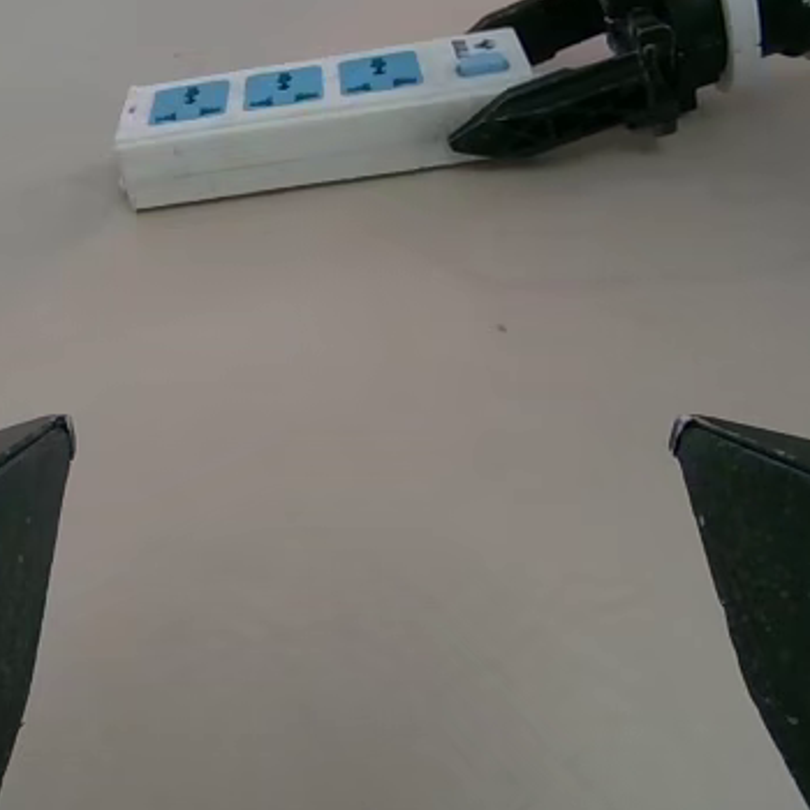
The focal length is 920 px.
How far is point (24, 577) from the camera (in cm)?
8.6
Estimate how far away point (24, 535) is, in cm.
8.6
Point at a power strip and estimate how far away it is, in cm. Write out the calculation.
Location: (373, 112)
Opposite edges: (116, 153), (498, 93)
Span in the image = sqrt((498 - 116)^2 + (153 - 93)^2) = 387 px
Physical span ≈ 15.9 cm
Distance from the camera = focal length * physical span / span in the image = 920 * 15.9 / 387 = 37.8 cm
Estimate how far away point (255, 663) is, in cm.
23.7
